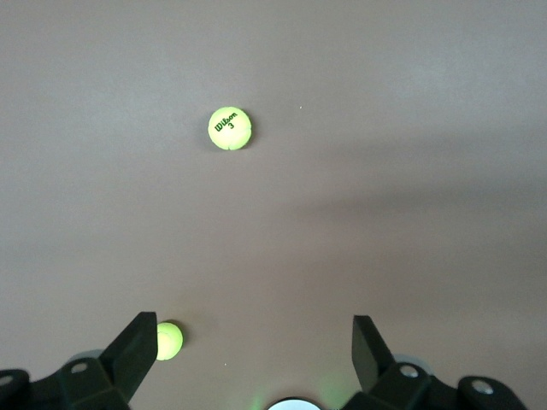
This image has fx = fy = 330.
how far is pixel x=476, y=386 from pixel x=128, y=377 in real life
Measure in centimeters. 12.0 centimeters
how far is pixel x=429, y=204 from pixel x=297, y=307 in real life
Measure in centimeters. 31.9 centimeters
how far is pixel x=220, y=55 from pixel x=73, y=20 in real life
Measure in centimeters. 23.7 centimeters
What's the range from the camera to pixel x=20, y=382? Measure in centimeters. 9.9 centimeters
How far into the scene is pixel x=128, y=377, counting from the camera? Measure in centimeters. 12.6 centimeters
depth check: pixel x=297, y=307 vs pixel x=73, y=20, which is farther pixel x=297, y=307
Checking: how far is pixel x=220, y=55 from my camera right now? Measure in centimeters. 53.9 centimeters
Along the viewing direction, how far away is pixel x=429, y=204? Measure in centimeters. 60.6 centimeters
